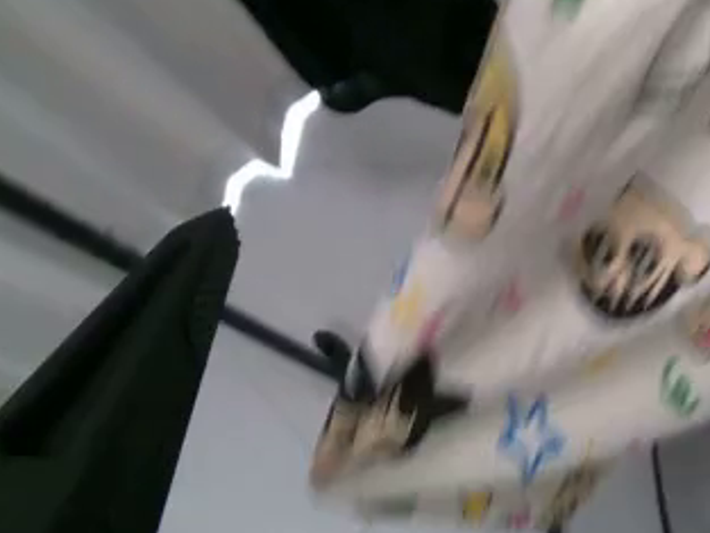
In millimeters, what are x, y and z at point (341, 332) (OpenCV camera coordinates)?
(-20, 118, 1327)

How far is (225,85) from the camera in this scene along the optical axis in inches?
62.83

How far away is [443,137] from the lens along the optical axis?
1.391 m

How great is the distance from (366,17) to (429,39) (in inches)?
2.99

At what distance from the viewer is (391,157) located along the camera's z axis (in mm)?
1434

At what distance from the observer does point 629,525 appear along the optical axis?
3.127ft

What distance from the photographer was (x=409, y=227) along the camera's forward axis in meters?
1.350

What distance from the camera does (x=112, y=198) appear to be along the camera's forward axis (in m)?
1.575

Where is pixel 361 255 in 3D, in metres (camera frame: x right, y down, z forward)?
(0.017, -0.020, 1.375)

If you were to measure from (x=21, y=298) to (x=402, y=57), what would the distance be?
106.1cm

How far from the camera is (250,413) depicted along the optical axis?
4.430 ft

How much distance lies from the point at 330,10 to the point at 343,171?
0.690m

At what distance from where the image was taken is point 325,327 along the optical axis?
1.348 m

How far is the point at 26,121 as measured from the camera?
54.43 inches

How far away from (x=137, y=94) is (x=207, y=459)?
70.2 centimetres

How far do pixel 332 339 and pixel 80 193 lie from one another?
0.600 meters

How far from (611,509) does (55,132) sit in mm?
1151

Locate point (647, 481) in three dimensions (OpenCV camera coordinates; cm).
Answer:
(39.6, 29.4, 96.0)
